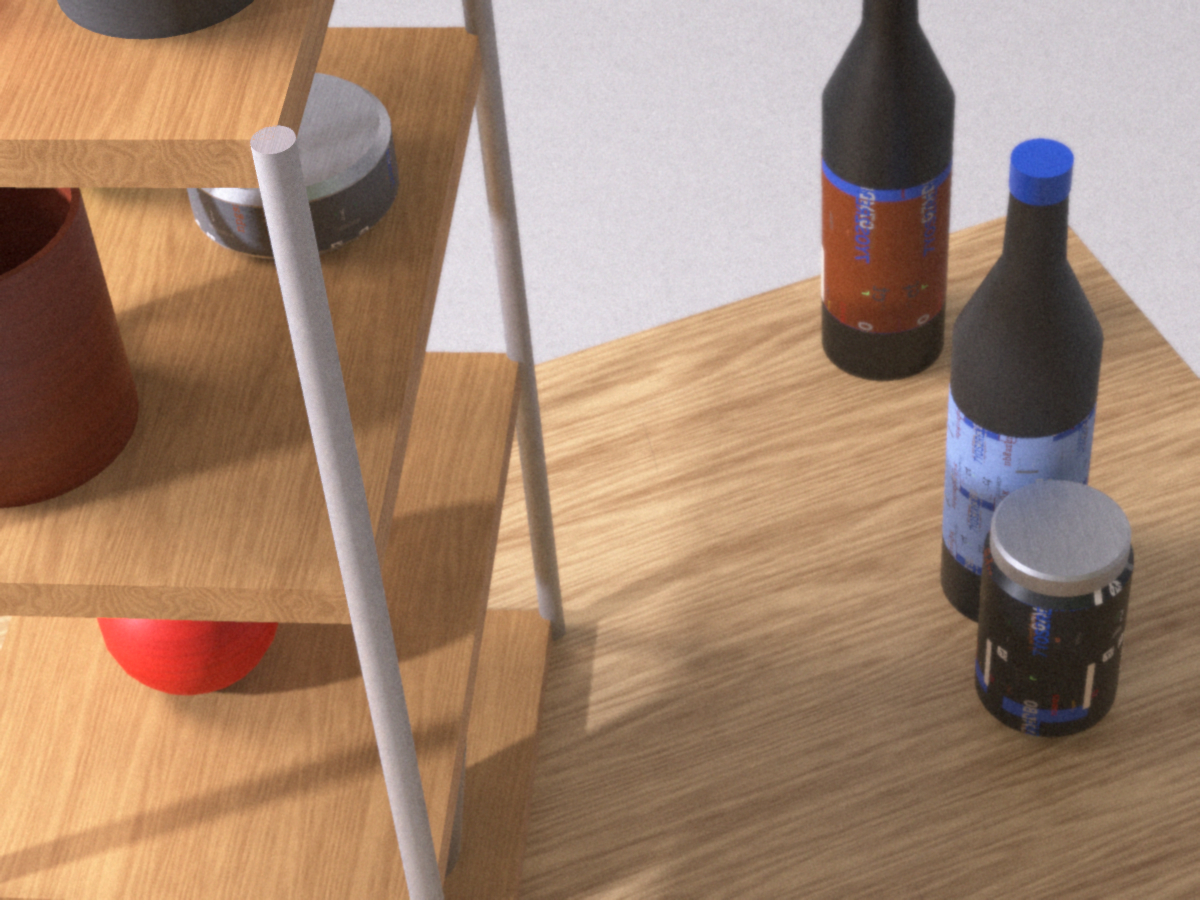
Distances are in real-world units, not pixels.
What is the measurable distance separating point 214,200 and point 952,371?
450 mm

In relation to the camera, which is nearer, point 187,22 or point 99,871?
point 187,22

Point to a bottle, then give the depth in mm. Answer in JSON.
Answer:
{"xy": [1018, 370], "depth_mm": 1205}

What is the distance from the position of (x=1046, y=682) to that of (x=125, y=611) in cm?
56.0

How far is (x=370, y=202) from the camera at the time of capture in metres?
0.96

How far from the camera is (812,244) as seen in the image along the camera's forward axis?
8.637ft

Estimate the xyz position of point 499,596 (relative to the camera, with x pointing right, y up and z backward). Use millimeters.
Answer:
(-57, -83, -1381)

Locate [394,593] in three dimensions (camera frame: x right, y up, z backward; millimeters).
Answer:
(-93, -65, -1100)

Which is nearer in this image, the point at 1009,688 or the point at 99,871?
the point at 99,871

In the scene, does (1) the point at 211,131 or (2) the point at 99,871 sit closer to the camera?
(1) the point at 211,131

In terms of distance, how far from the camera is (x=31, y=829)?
1.02 m

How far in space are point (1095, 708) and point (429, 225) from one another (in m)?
0.50

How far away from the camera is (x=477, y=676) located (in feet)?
4.32

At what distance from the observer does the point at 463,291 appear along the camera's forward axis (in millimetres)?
2616

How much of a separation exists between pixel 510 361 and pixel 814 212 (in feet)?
4.95

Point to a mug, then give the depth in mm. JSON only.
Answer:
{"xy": [57, 350], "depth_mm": 842}

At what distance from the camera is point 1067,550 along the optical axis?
1207 millimetres

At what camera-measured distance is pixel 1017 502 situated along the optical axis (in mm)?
1232

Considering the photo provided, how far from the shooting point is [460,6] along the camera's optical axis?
9.813 feet
